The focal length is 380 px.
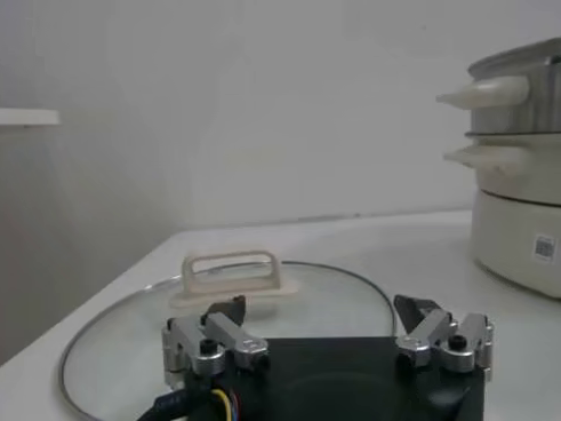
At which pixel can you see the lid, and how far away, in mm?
(126, 331), 346 mm

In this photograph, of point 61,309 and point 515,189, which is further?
point 61,309

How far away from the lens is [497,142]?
0.342 meters

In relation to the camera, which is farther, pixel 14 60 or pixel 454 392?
pixel 14 60

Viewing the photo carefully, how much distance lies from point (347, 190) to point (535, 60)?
0.404m

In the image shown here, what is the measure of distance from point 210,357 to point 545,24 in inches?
30.28

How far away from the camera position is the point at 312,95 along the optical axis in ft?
2.133

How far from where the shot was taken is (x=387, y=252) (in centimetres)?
49.5

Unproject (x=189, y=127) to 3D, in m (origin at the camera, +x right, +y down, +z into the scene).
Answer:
(-0.159, -0.145, 0.671)

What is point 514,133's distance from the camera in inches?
12.76

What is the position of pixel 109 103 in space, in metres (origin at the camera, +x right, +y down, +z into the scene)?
(-0.296, -0.184, 0.667)

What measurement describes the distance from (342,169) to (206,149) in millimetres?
245

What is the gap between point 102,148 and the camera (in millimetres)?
686

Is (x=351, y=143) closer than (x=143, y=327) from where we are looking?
No

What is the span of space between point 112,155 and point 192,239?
8.42 inches

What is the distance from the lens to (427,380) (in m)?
0.139

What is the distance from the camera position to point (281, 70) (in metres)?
0.643

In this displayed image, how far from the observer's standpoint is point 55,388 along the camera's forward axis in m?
0.277
